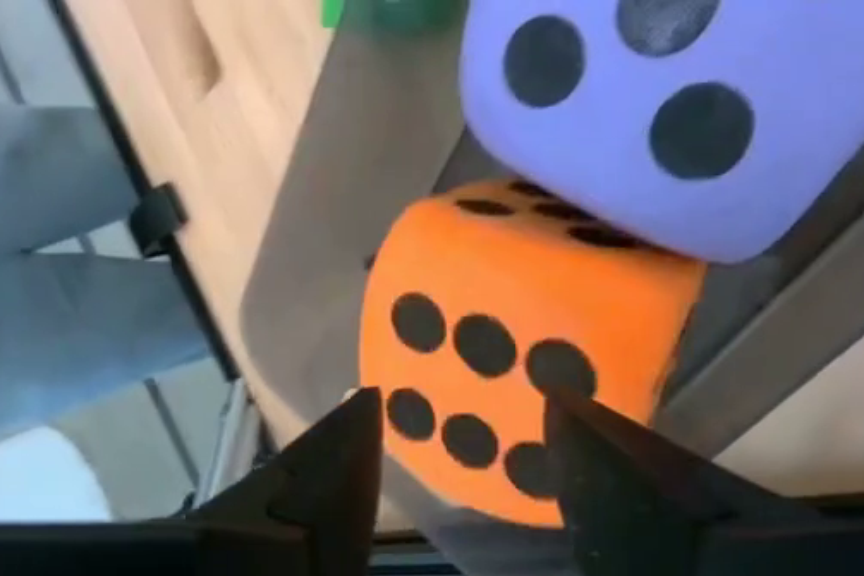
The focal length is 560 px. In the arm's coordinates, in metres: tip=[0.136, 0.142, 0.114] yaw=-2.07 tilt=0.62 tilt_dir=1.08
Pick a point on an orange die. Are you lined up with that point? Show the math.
Orange die: pixel (526, 351)
Going straight down, the gripper lands at: (523, 355)
Offset right in the image ≈ 0.000 m
Offset up in the image ≈ 0.001 m
Image right, in the arm's axes = (cos(yaw), sin(yaw)) = (cos(-2.07), sin(-2.07)) = (-0.479, -0.878)
Image up, in the arm's axes = (-sin(yaw), cos(yaw)) = (0.878, -0.479)
Move = offset right * image right + offset up * image up = 0.000 * (-0.479, -0.878) + 0.001 * (0.878, -0.479) = (0.001, 0.000) m
Goal = tip + move = (0.136, 0.142) + (0.001, 0.000) = (0.137, 0.142) m
Distance to move = sqrt(0.001^2 + 0.000^2) = 0.001 m
Lined up (within 0.02 m)? 0.001 < 0.02, so yes
